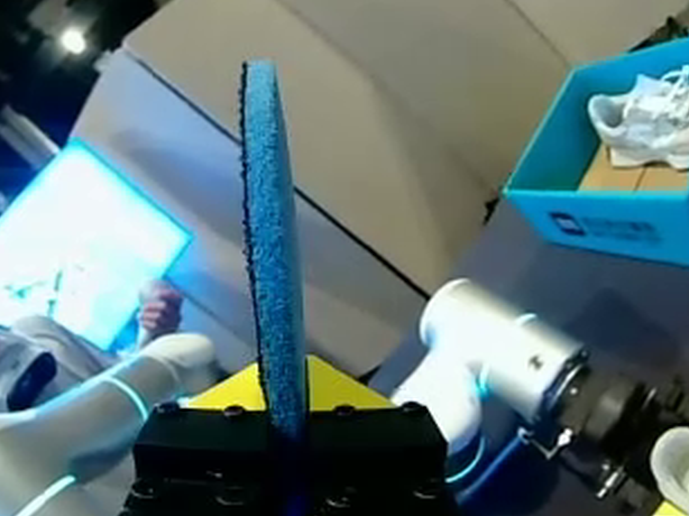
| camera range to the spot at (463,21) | 204.3cm |
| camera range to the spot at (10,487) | 26.6cm |
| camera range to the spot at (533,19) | 208.1cm |
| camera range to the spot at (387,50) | 204.3cm |
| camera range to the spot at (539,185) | 77.1cm |
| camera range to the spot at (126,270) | 168.9cm |
